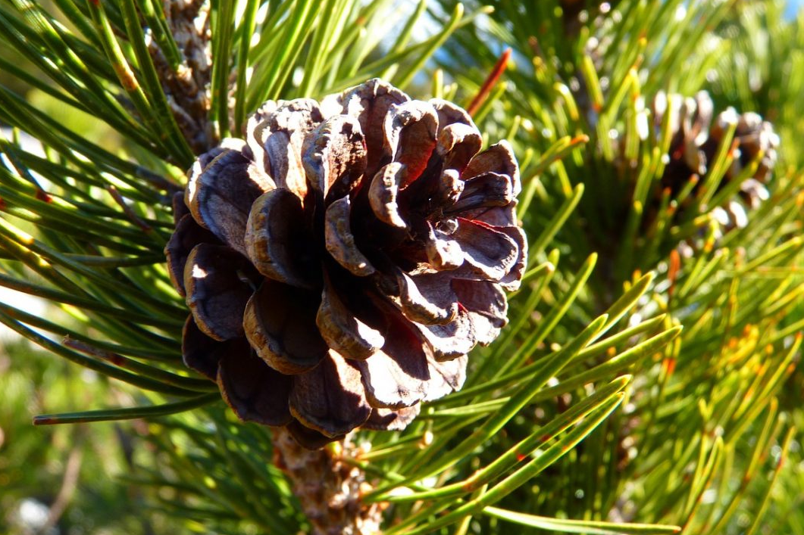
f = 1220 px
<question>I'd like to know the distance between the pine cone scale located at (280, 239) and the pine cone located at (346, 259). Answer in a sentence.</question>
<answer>As the crow flies, the pine cone scale located at (280, 239) to the pine cone located at (346, 259) is 1.0cm.</answer>
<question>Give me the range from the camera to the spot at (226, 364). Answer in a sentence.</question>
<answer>The spot at (226, 364) lies at roughly 16.1cm from the camera.</answer>
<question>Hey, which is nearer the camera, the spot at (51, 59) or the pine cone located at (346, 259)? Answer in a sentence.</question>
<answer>Of the pine cone located at (346, 259) and the spot at (51, 59), the one nearer the lens is the pine cone located at (346, 259).</answer>
